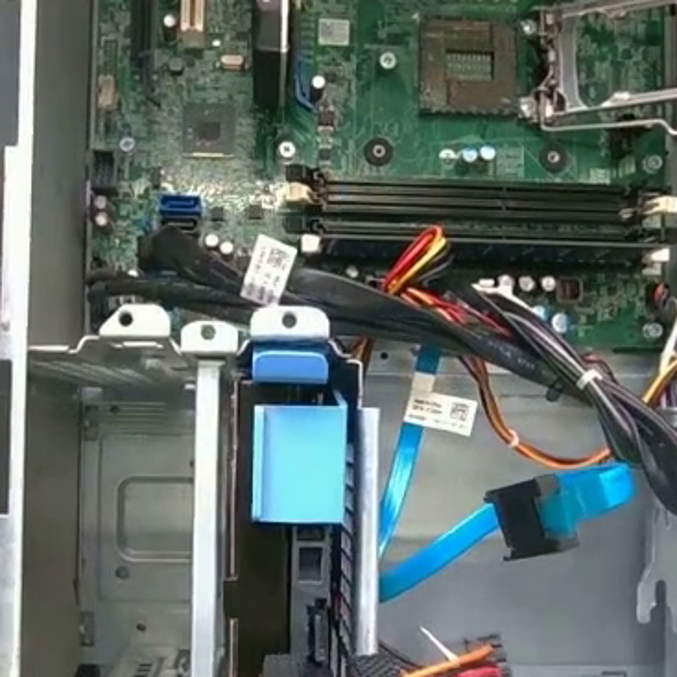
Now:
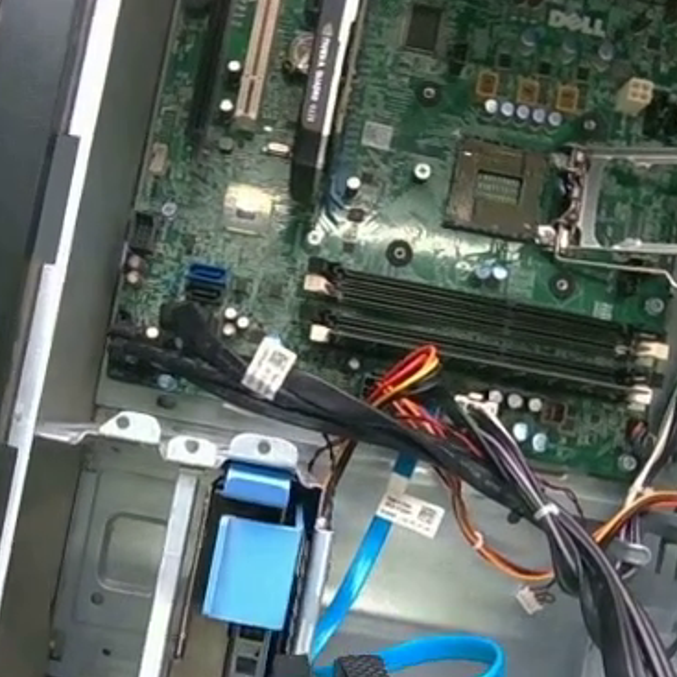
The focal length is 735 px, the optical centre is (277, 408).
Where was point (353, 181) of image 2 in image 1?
[317, 81]
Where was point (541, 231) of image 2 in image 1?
[522, 104]
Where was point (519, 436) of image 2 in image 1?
[539, 316]
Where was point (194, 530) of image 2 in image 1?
[225, 432]
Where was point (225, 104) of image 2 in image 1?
[168, 20]
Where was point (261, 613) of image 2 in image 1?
[317, 506]
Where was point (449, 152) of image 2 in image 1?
[411, 37]
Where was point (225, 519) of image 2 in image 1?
[260, 408]
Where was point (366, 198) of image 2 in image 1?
[333, 99]
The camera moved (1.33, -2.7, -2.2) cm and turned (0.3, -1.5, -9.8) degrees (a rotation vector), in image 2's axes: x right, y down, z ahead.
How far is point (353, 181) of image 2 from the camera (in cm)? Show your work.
Same point in image 1: (317, 81)
Lens distortion: small
With the camera's turn undone = (317, 81) rotated by (-0.3, 1.5, 9.8) degrees = (391, 98)
Parallax in y = 98 - 181 = -83 px
Pixels from centre = 98 - 408 = -310 px
Depth = (focal length * move down - pixels from centre * move ahead) / parallax = (735 * (-2.7) - (-310) * (-2.2)) / (-83) = (-1984.5 - 682) / (-83) = -2666.5 / (-83) = 32.1 cm
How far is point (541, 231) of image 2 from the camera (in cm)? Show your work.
Same point in image 1: (522, 104)
Lens distortion: small
With the camera's turn undone = (522, 104) rotated by (-0.3, 1.5, 9.8) degrees = (591, 154)
Parallax in y = 154 - 231 = -77 px
Pixels from centre = 154 - 408 = -254 px
Depth = (focal length * move down - pixels from centre * move ahead) / parallax = (735 * (-2.7) - (-254) * (-2.2)) / (-77) = (-1984.5 - 558.8) / (-77) = -2543.3 / (-77) = 33.0 cm
